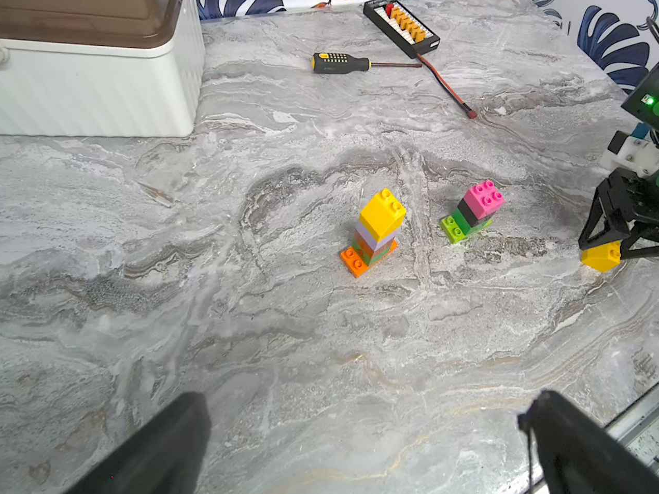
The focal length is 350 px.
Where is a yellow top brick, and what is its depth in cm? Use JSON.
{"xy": [384, 213], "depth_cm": 33.4}
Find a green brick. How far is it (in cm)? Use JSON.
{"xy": [449, 226], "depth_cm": 43.6}
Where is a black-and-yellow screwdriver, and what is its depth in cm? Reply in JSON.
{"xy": [328, 62], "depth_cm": 53.6}
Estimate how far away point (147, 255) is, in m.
0.367
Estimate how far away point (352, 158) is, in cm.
47.6
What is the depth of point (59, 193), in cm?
38.4
